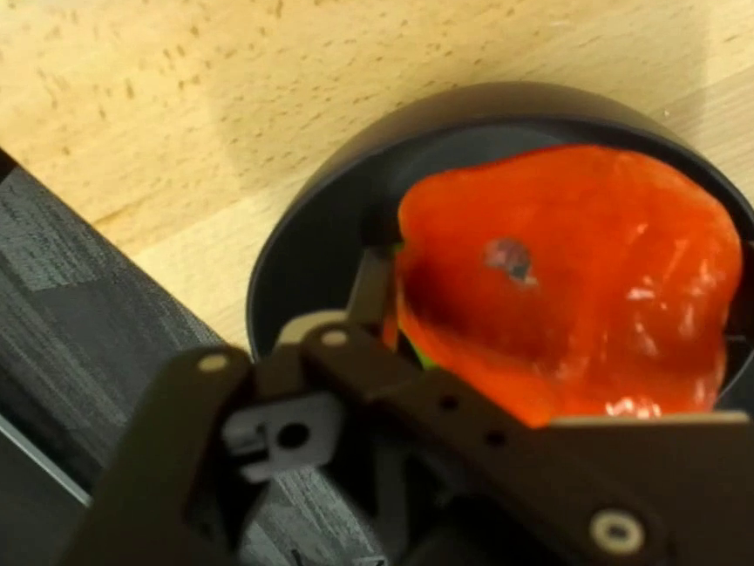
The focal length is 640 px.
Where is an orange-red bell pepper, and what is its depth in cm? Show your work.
Location: (572, 278)
Edges: (394, 266), (730, 304)
Apparent size = √((730 - 394)² + (304 - 266)²) = 338 px
Physical size ≈ 7.5 cm
Depth = focal length × physical size / apparent size = 640 × 7.5 / 338 = 14.2 cm
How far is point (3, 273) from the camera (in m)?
1.258
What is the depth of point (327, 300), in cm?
23.8
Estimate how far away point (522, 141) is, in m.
0.225
